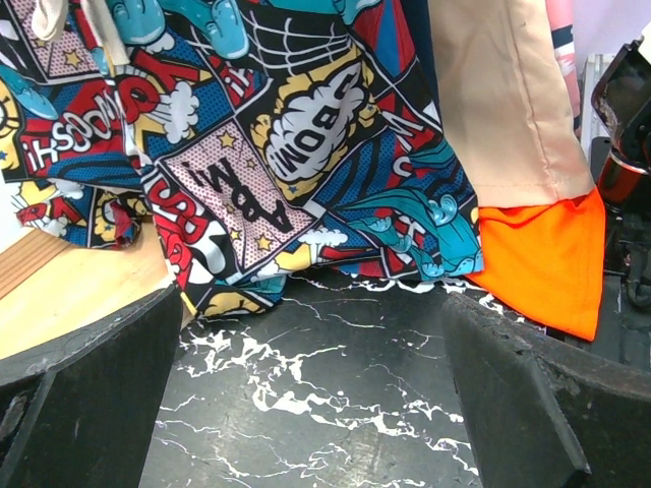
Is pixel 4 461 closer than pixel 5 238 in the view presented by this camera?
Yes

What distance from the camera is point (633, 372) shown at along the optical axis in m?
0.083

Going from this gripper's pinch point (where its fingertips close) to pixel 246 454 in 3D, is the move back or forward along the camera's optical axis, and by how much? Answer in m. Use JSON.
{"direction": "forward", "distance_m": 0.189}

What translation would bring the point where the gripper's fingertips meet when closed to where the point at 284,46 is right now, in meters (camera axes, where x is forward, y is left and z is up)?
(0.172, 0.024, 0.164)

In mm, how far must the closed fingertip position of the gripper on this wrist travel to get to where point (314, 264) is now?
292

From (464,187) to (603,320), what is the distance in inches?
6.33

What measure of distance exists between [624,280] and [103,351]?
0.428 metres

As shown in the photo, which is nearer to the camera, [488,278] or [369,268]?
[488,278]

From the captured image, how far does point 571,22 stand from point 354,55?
21.4 cm

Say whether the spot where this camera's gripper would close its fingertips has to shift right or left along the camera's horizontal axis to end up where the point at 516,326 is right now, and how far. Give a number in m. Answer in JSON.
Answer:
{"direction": "right", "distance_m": 0.053}

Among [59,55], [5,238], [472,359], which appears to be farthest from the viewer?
[5,238]

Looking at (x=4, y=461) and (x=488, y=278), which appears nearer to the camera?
(x=4, y=461)

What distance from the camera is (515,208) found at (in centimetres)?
44.4

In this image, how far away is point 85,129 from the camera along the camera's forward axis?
0.488 meters

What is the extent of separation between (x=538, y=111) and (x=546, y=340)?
368 millimetres

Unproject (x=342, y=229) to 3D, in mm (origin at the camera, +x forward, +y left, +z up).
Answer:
(436, -16, 14)

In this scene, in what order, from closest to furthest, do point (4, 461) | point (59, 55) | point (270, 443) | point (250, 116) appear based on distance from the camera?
point (4, 461), point (270, 443), point (250, 116), point (59, 55)

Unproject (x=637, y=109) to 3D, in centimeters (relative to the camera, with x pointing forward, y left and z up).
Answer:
(34.1, -23.9, 10.3)

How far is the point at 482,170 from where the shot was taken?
1.474 ft

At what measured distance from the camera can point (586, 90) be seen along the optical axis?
576mm

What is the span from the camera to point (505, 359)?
0.329 ft

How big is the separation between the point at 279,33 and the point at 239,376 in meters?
0.280

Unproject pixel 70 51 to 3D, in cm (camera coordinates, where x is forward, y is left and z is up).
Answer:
(42.4, 25.1, 19.0)

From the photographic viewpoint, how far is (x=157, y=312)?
0.416ft

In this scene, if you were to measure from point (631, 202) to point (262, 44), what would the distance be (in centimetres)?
35.8

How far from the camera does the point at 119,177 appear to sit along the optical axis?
0.499 metres

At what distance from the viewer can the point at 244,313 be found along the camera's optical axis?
42.9 cm
